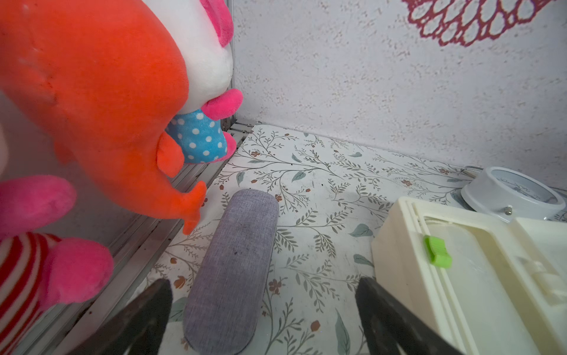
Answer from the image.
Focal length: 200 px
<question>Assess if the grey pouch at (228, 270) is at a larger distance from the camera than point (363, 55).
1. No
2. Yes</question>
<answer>1</answer>
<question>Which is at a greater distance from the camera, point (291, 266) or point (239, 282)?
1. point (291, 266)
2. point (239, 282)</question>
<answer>1</answer>
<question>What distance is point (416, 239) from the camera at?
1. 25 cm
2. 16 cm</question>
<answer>2</answer>
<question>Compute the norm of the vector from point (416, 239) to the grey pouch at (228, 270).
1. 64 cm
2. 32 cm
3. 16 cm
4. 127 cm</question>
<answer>3</answer>
